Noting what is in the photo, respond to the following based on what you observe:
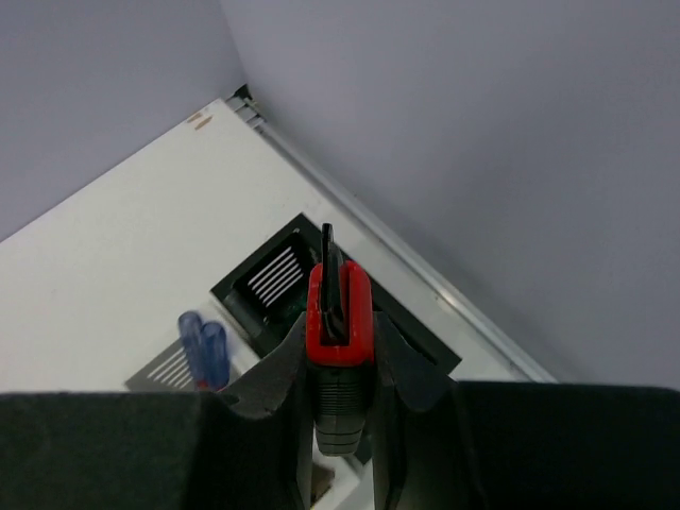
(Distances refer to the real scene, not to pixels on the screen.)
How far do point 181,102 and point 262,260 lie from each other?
0.357 metres

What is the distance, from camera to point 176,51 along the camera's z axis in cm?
53.8

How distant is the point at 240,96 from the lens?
0.644 meters

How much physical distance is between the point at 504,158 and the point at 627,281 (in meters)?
0.122

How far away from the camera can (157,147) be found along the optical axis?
59.1 centimetres

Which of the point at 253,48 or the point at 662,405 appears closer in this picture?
the point at 662,405

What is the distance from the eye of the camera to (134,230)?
0.535m

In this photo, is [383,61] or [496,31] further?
[383,61]

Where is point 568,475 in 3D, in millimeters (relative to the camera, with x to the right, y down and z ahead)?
(16, 16, 30)

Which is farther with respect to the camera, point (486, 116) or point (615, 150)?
point (486, 116)

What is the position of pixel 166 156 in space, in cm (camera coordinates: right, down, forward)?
(-25.1, -14.2, 58.2)

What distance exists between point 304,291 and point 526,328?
0.785 feet

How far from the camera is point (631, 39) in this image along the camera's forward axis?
0.645ft

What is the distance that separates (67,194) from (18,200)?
5.5 cm

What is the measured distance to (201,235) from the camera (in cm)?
52.5

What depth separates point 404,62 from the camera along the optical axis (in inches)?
13.02

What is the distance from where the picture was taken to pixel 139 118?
56.4cm

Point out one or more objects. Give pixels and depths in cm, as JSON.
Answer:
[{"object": "black container", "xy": [278, 278], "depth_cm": 40.2}, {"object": "white slatted container", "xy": [170, 367], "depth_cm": 35.5}]
